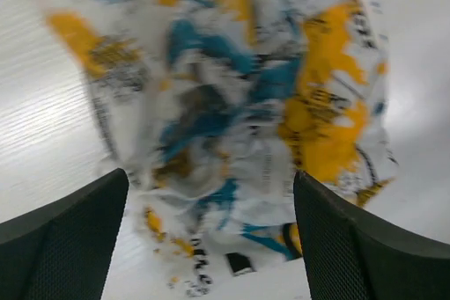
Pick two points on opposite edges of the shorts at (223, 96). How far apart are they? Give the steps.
True span ≈ 25.7 cm
Edge pixels: (105, 145), (383, 30)
Span in pixels = √((383 - 105)² + (145 - 30)²) = 301 px
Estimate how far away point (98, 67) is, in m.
0.281
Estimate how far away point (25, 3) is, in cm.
26.3
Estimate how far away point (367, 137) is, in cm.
30.4
